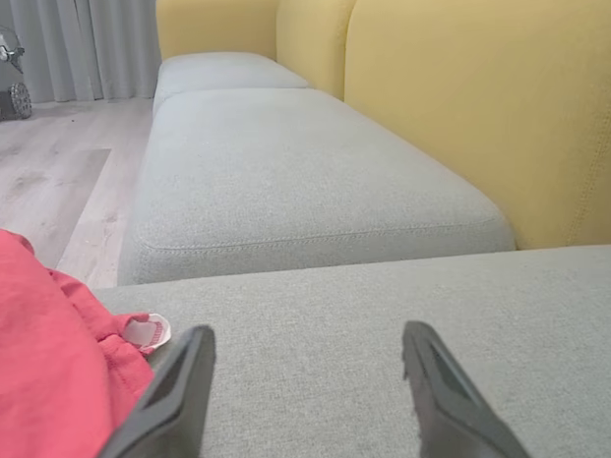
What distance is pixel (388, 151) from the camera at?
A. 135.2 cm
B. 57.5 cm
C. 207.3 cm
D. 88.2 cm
D.
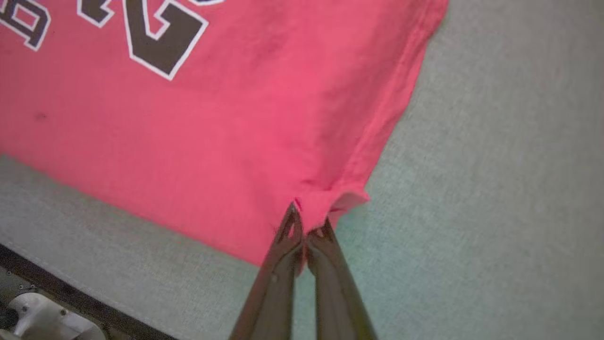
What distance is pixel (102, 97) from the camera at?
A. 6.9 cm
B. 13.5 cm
B.
